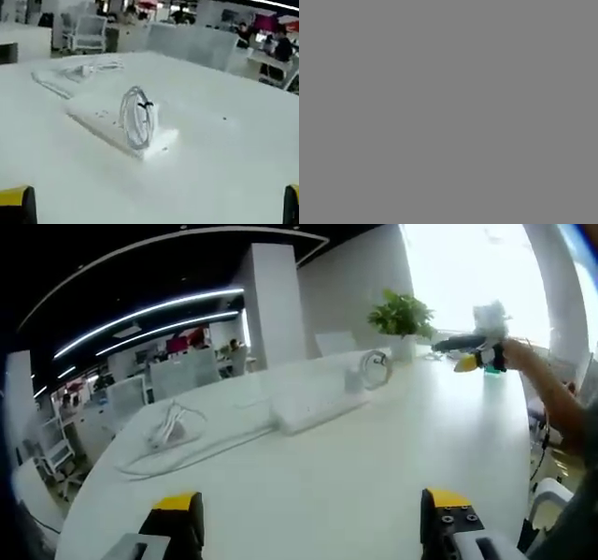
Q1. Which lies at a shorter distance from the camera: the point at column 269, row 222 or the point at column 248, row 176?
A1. the point at column 269, row 222

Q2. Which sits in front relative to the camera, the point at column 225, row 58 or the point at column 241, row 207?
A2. the point at column 241, row 207

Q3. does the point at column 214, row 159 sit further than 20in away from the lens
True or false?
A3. false

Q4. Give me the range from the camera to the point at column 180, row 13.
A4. 187.6in

